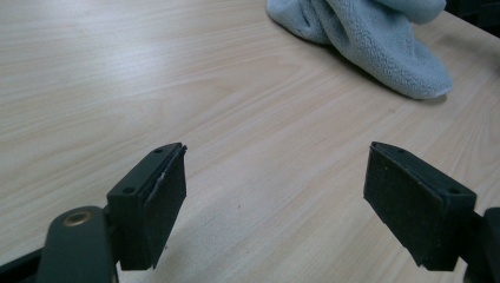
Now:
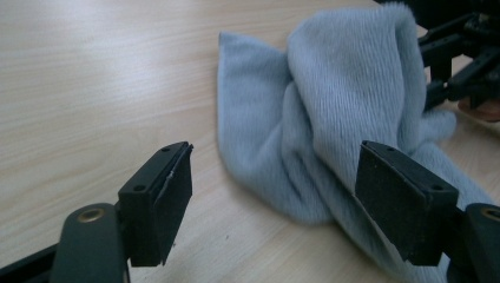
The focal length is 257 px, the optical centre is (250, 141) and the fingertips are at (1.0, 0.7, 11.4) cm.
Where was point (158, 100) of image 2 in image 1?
[162, 73]
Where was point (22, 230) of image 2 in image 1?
[29, 200]
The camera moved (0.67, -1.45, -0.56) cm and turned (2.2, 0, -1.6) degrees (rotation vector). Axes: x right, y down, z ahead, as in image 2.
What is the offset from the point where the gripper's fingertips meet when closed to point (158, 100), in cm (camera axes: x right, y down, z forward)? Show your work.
Same point in image 1: (162, 73)
Lens distortion: small
Without the rotation = (162, 73) rotated by (-2.2, 0, 1.6) degrees = (165, 81)
Parallax in y = 81 - 100 = -19 px
Pixels from centre = 81 - 141 = -60 px
Depth = (focal length * move down - pixels from centre * move ahead) / parallax = (257 * (-1.45) - (-60) * (-0.56)) / (-19) = (-372.65 - 33.6) / (-19) = -406.25 / (-19) = 21.4 cm
Right of the camera = (x - centre x) * depth / focal length = (158 - 250) * 21.4 / 257 = -7.7 cm
Down from the camera = (y - centre y) * depth / focal length = (100 - 141) * 21.4 / 257 = -3.4 cm
From the fingertips = (right, down, depth) - fingertips = (-7.7, -3.4, 21.4) - (1.0, 0.7, 11.4) = (-8.7, -4.1, 10.0) cm
Between the fingers? no
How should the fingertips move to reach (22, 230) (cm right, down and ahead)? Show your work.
Same point in image 1: (29, 200)
Lens distortion: small
Without the rotation = (29, 200) rotated by (-2.2, 0, 1.6) degrees = (25, 204)
Parallax in y = 204 - 230 = -26 px
Pixels from centre = 204 - 141 = 63 px
Depth = (focal length * move down - pixels from centre * move ahead) / parallax = (257 * (-1.45) - 63 * (-0.56)) / (-26) = (-372.65 - (-35.28)) / (-26) = -337.37 / (-26) = 13.0 cm
Right of the camera = (x - centre x) * depth / focal length = (22 - 250) * 13.0 / 257 = -11.5 cm
Down from the camera = (y - centre y) * depth / focal length = (230 - 141) * 13.0 / 257 = 4.5 cm
From the fingertips = (right, down, depth) - fingertips = (-11.5, 4.5, 13.0) - (1.0, 0.7, 11.4) = (-12.5, 3.8, 1.6) cm
Between the fingers? no
